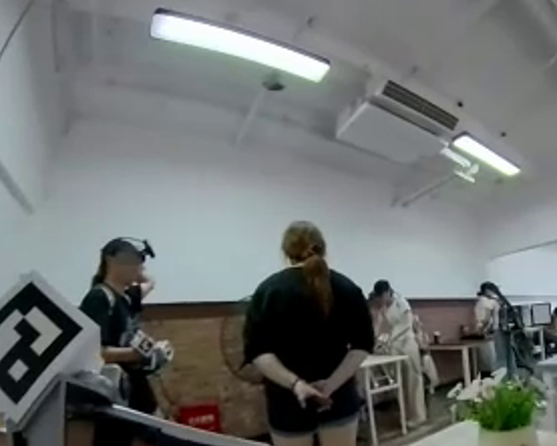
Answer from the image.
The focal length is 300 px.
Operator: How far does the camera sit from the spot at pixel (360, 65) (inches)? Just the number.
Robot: 92.5
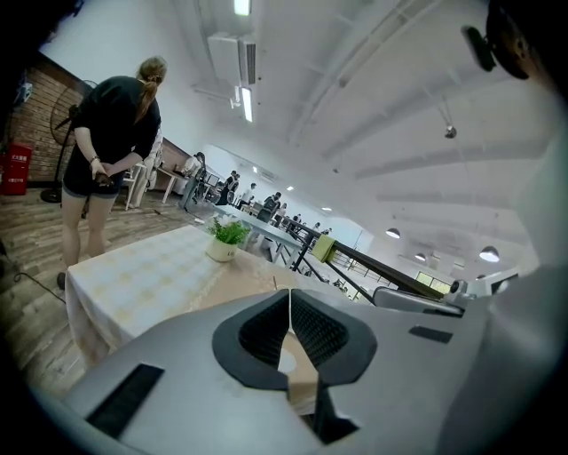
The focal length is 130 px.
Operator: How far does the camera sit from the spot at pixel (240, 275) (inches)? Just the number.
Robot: 17.2
